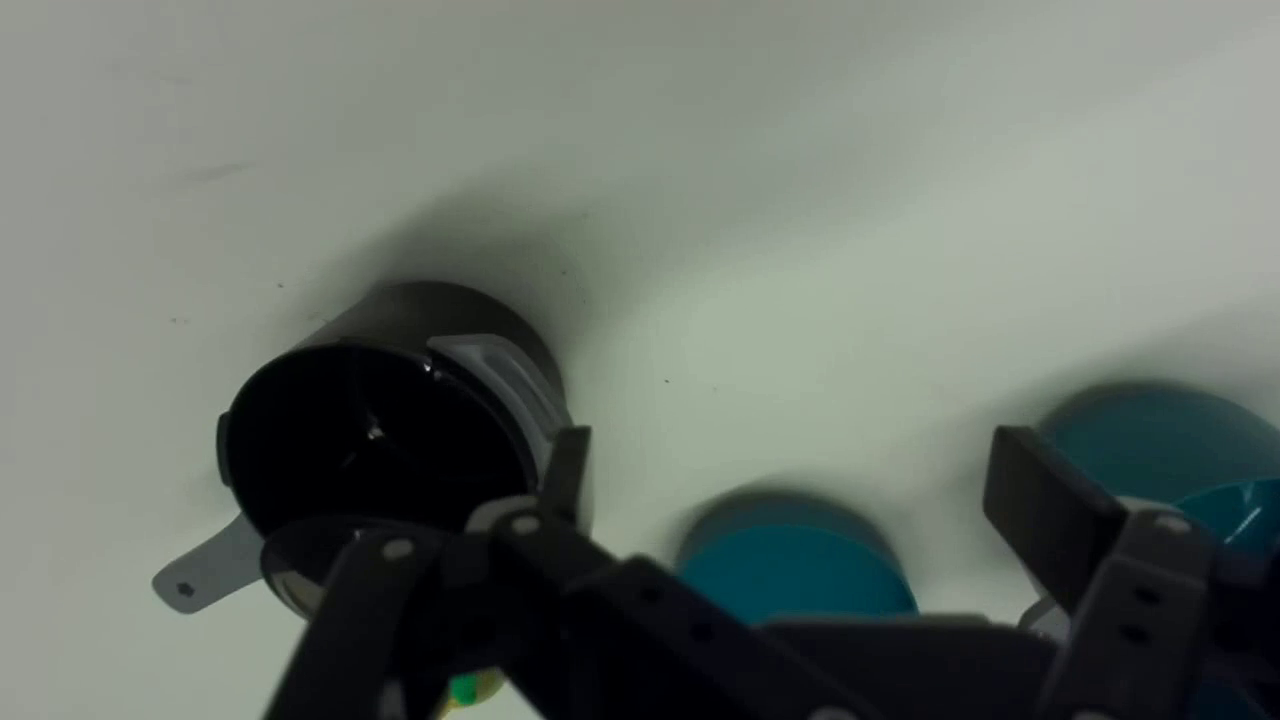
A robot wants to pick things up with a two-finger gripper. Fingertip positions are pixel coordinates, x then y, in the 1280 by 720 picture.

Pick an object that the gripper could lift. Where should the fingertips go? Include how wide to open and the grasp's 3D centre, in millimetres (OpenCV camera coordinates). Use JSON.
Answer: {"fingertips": [[767, 474], [800, 620]], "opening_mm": 85, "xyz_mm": [67, 89, 346]}

